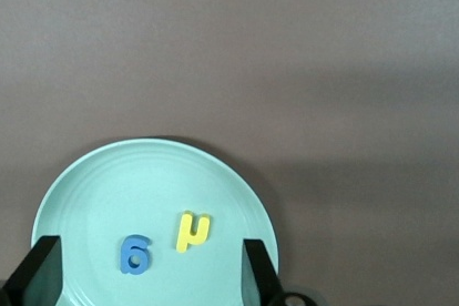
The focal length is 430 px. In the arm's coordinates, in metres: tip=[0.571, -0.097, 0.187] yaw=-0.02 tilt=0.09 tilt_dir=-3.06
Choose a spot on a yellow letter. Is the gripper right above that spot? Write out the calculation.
Yellow letter: pixel (186, 237)
Spot straight below the gripper: (186, 161)
Error right in the picture ≈ -0.001 m
Error up in the picture ≈ -0.063 m
Picture right, in the arm's axes = (cos(yaw), sin(yaw)) = (cos(-0.02), sin(-0.02)) = (1.000, -0.020)
Picture up, in the arm's axes = (-sin(yaw), cos(yaw)) = (0.020, 1.000)
Move = error right · picture right + error up · picture up = -0.001 · (1.000, -0.020) + (-0.063) · (0.020, 1.000) = (-0.002, -0.063) m
New position = tip + move = (0.571, -0.097) + (-0.002, -0.063) = (0.569, -0.160) m
Length of the move = √((-0.002)² + (-0.063)²) = 0.063 m
Lined up (within 0.02 m)? 0.063 ≥ 0.02, so no
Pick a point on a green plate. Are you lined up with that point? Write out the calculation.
Green plate: pixel (144, 304)
Spot straight below the gripper: (186, 161)
Error right in the picture ≈ -0.038 m
Error up in the picture ≈ -0.129 m
Picture right, in the arm's axes = (cos(yaw), sin(yaw)) = (cos(-0.02), sin(-0.02)) = (1.000, -0.020)
Picture up, in the arm's axes = (-sin(yaw), cos(yaw)) = (0.020, 1.000)
Move = error right · picture right + error up · picture up = -0.038 · (1.000, -0.020) + (-0.129) · (0.020, 1.000) = (-0.041, -0.128) m
New position = tip + move = (0.571, -0.097) + (-0.041, -0.128) = (0.530, -0.225) m
Length of the move = √((-0.041)² + (-0.128)²) = 0.134 m
Lined up (within 0.02 m)? 0.134 ≥ 0.02, so no
